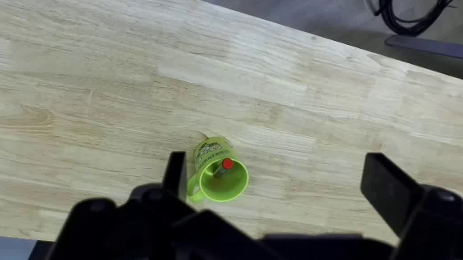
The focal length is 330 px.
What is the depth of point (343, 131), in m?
0.67
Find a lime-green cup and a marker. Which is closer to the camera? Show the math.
Lime-green cup: pixel (222, 188), depth ≈ 59.5 cm
Marker: pixel (226, 165), depth ≈ 52.5 cm
Compare the depths: 52.5 < 59.5
Closer to the camera: marker
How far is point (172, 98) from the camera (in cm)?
59.1
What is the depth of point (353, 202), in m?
0.74
